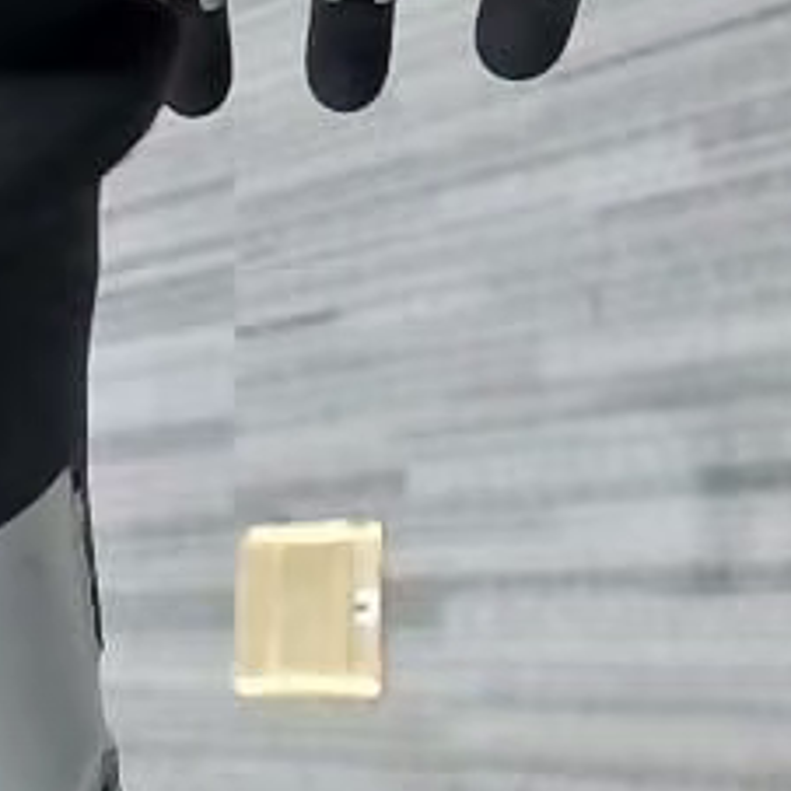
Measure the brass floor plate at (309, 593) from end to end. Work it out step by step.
True span ≈ 11.3 cm
Edges: (309, 523), (309, 698)
Apparent span = 698 − 523 = 175 px
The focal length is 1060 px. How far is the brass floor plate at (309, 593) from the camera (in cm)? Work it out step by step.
Distance from the camera = focal length × true span / apparent span = 1060 × 11.3 / 175 = 68.4 cm
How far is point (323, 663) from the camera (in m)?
0.696
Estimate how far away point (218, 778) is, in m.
0.716
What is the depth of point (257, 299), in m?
0.814
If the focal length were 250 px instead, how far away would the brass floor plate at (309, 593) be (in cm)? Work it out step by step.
Distance from the camera = focal length × true span / apparent span = 250 × 11.3 / 175 = 16.1 cm
